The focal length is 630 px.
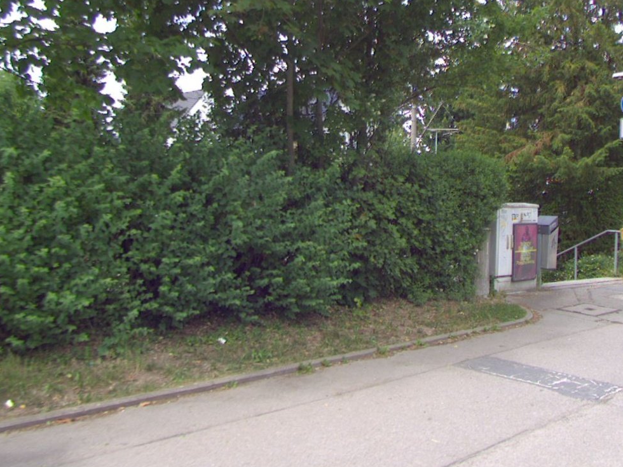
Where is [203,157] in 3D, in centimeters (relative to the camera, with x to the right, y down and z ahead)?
(-100, -68, 578)

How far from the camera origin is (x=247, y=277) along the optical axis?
6.84 metres

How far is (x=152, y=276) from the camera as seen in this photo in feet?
18.9

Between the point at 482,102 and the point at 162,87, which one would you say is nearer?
the point at 162,87

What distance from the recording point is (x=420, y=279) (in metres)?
8.50

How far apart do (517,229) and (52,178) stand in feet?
23.8

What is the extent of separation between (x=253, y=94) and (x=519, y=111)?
9350 millimetres

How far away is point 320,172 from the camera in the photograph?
6600 millimetres

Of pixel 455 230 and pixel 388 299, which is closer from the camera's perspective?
pixel 388 299

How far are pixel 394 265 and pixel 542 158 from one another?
686cm

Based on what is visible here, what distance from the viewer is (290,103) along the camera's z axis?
718 cm

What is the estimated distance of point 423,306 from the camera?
26.8 feet

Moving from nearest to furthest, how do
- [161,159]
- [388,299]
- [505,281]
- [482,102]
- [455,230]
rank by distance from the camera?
[161,159] < [388,299] < [455,230] < [505,281] < [482,102]

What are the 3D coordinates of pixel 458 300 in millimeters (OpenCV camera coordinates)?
(2016, 890, 8737)

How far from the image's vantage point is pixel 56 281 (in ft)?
16.3

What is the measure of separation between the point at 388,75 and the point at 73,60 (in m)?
3.85

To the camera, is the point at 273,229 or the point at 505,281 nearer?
the point at 273,229

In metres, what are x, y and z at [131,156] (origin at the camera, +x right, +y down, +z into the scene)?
(-1.70, -0.70, 5.92)

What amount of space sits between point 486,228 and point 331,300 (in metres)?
2.94

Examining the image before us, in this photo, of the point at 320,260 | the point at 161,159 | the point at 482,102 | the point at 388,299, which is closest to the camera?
the point at 161,159

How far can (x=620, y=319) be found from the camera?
8.13m

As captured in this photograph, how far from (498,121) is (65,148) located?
11.9 m

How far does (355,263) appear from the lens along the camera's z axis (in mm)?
6780
